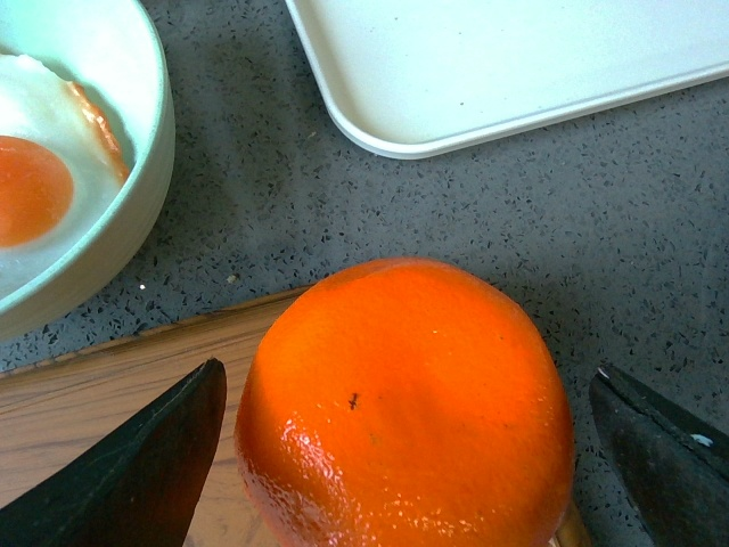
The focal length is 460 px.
Prompt: gripper pushed 10cm where it points... still short of the fried egg?
(A) Yes
(B) No
Response: (B)

Prompt: Please state the horizontal and vertical adjustment that aligns the gripper's axis with the fried egg.
(A) 10.5cm to the right / 2.7cm down
(B) 10.5cm to the right / 2.7cm up
(C) 10.5cm to the left / 2.7cm up
(D) 10.5cm to the left / 2.7cm down
Response: (C)

Prompt: The distance from the gripper fingertips to the orange is what?
(A) 2.4cm
(B) 1.2cm
Response: (A)

